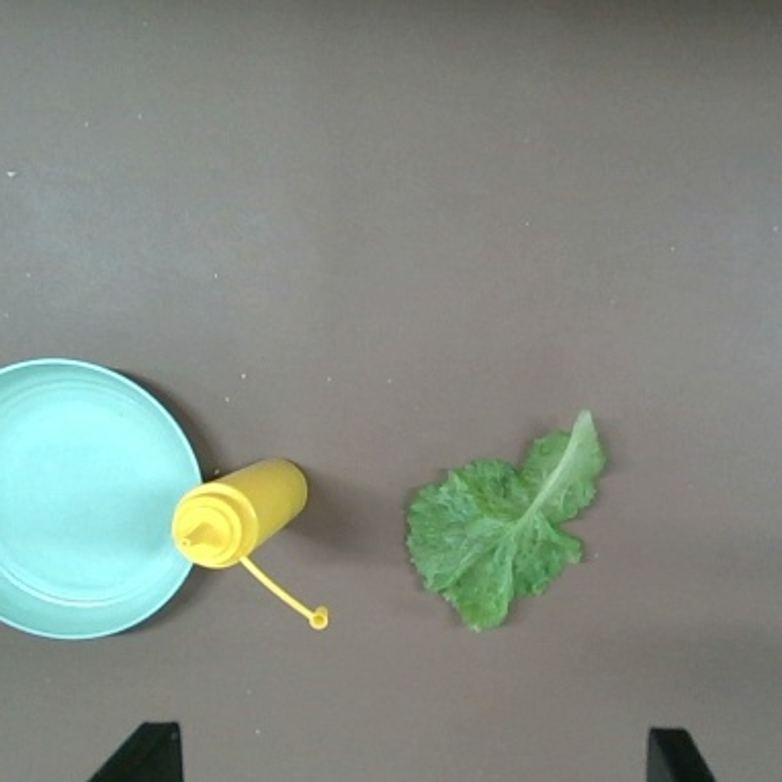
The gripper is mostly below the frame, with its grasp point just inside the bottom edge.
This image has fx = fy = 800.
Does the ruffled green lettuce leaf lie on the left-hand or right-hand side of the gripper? Right.
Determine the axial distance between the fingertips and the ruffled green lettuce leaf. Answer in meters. 0.391 metres.
